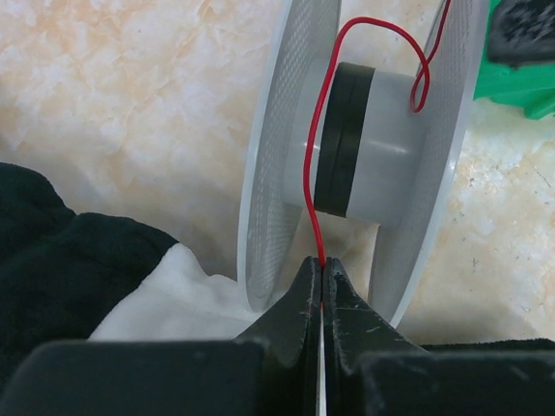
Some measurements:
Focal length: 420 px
Quick one: depth of the spool at (372, 144)? No need to be exact. Spell it out.
Answer:
one hundred eighty-four millimetres
How far back is the spot at (206, 152) relative to the spot at (292, 123), as seen by the camera? No need to be exact. Spell it out.
Answer:
one hundred fifty-nine millimetres
Say how far the spool at (372, 144) is from the spot at (182, 191). No need to be exact. Spell it out.
Answer:
one hundred ninety-eight millimetres
The spot at (311, 85): how much farther than the spot at (270, 128)? No need to be exact. Spell it out.
Answer:
forty millimetres
From the camera, how far is the spot at (298, 23)? No need to be exact. Spell it out.
Answer:
one hundred fifty-three millimetres
Checking: how far is the spot at (182, 191) from my camera right now? No need to be exact. Spell it out.
Answer:
three hundred forty-four millimetres
